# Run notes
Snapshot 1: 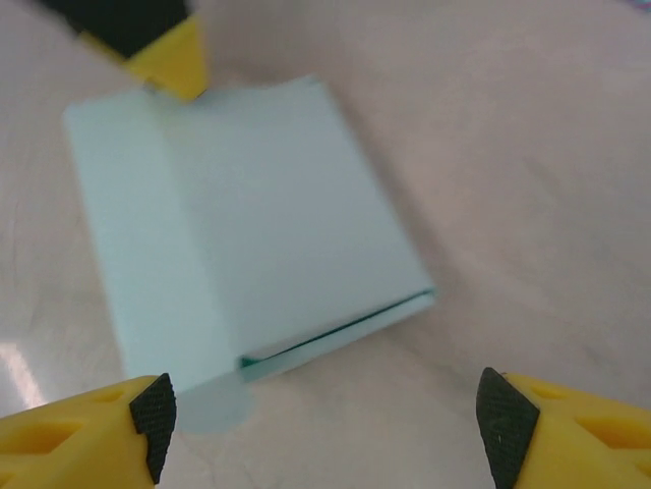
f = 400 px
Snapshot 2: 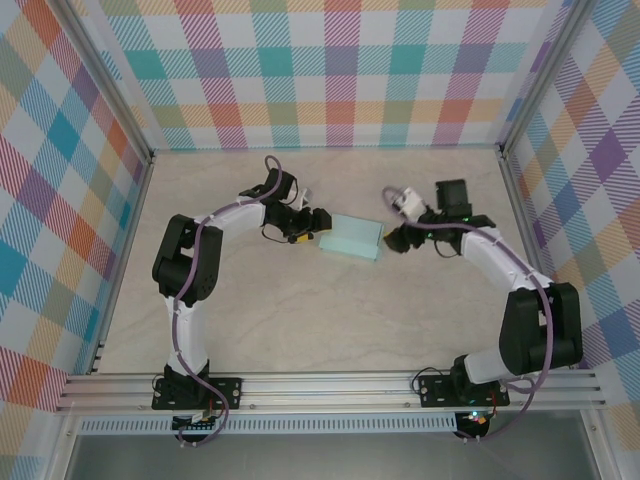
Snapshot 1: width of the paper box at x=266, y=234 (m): 0.144
